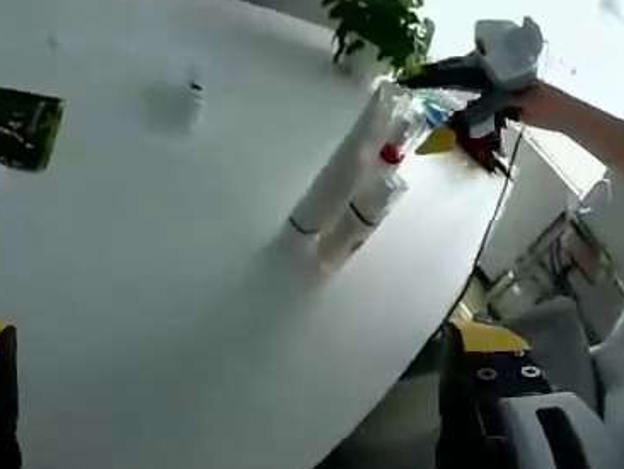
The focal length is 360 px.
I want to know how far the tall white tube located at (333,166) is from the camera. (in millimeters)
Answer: About 300 millimeters
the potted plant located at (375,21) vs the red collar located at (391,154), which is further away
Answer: The potted plant
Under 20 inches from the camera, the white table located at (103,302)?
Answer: Yes
